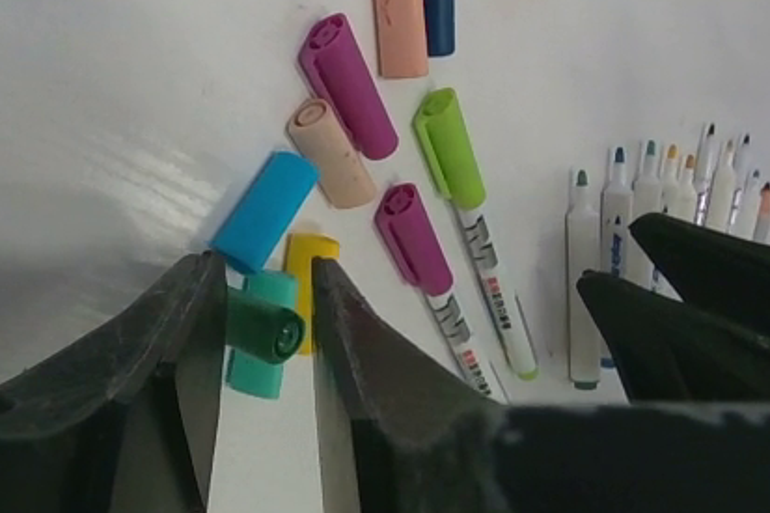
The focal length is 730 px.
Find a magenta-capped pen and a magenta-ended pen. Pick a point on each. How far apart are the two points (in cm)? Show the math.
Magenta-capped pen: pixel (336, 69), depth ≈ 17.9 cm
Magenta-ended pen: pixel (401, 219), depth ≈ 21.0 cm
Offset in the image plane ≈ 4.3 cm
Depth offset = 21.0 − 17.9 = 3.1 cm
Straight-line distance = √(offset in the image plane² + depth offset²) = √(4.3² + 3.1²) = 5.3 cm
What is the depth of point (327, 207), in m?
0.198
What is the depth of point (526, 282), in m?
0.292
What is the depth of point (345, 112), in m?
0.188
